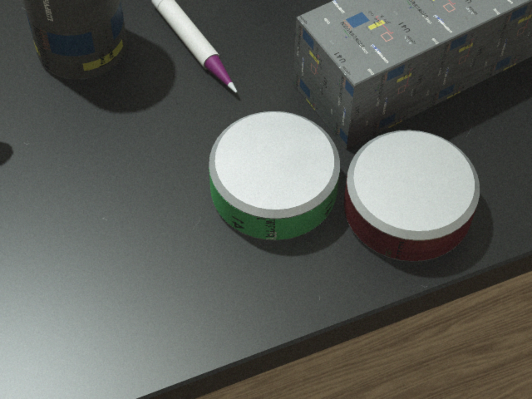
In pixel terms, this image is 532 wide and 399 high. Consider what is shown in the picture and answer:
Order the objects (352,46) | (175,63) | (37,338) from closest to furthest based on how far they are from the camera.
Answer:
1. (37,338)
2. (352,46)
3. (175,63)

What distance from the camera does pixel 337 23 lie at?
67.7cm

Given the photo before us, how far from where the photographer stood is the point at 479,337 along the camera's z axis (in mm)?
1542

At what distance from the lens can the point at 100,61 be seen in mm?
726

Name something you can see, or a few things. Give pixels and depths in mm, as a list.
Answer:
- marker (193,39): 743 mm

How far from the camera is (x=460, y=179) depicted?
65.2 centimetres

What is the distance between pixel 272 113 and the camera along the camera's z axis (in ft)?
2.23

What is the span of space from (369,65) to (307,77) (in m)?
0.06

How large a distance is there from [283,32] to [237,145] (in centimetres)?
13.9

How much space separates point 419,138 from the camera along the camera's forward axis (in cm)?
66.9

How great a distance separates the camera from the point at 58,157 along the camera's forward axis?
2.299 feet

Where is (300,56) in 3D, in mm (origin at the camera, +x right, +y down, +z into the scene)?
(24, -98, 704)

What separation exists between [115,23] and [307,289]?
232 mm

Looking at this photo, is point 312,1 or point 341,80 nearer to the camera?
point 341,80

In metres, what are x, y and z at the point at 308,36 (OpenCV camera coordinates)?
(0.028, -0.108, 0.677)

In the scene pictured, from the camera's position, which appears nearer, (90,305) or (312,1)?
(90,305)

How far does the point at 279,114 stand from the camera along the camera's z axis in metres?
0.68

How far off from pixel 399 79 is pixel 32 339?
28.8 centimetres
